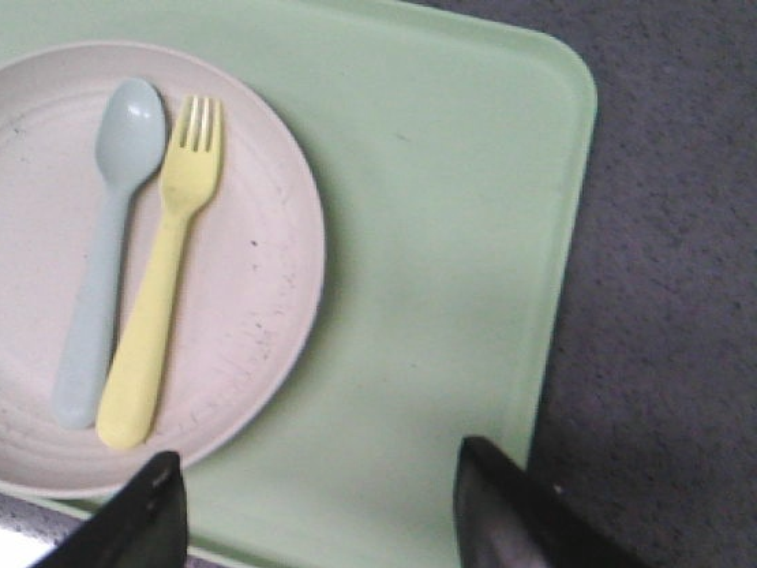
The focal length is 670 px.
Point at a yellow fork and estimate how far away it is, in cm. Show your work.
Pixel: (194, 153)
Opposite edges: (117, 448), (210, 99)
Size in pixels = sqrt((210 - 117)**2 + (448 - 99)**2) = 361 px
Actual size ~ 16.3 cm
Distance from the camera = focal length * actual size / size in pixels = 670 * 16.3 / 361 = 30.3 cm
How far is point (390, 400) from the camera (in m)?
0.289
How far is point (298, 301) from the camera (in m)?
0.285
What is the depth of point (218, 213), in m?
0.312
